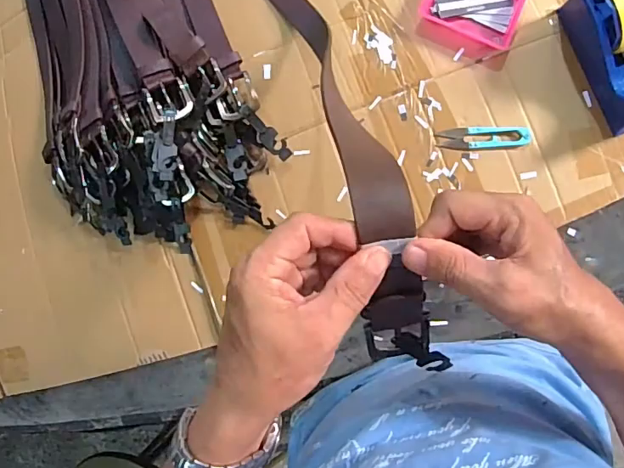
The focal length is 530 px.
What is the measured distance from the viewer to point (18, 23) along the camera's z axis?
67.3 centimetres

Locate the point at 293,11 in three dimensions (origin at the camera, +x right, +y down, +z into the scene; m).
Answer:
(-0.021, -0.261, 0.577)

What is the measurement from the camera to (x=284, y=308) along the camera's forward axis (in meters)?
0.27

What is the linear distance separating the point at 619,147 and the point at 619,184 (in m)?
0.04

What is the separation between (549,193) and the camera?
1.701 feet

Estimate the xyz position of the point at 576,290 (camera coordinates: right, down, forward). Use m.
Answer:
(0.142, 0.033, 0.256)

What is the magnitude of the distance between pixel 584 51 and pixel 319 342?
45.2 centimetres

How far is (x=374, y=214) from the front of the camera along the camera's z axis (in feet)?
0.95

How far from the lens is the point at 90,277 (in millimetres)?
646

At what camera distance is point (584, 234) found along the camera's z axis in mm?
521

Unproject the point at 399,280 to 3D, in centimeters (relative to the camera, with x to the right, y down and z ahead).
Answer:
(4.9, 2.7, 29.5)

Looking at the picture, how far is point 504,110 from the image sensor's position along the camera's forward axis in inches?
20.87

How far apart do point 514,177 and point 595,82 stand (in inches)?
5.61

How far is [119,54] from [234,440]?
48.8 centimetres

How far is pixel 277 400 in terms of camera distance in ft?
0.88

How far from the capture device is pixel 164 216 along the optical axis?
23.62 inches
